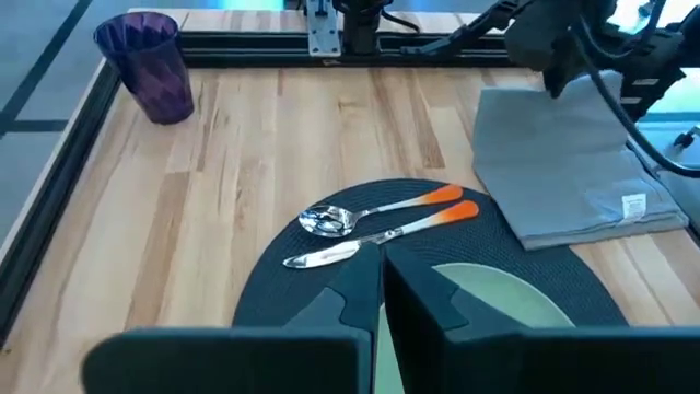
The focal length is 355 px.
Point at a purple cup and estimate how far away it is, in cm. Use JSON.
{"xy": [145, 63], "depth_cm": 38.5}
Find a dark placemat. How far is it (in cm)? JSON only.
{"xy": [275, 287], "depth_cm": 34.4}
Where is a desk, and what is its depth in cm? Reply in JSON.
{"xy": [275, 143], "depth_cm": 45.0}
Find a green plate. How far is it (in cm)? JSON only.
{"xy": [498, 294], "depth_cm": 34.8}
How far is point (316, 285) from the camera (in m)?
0.348
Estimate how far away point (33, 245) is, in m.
0.338
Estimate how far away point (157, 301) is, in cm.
32.9
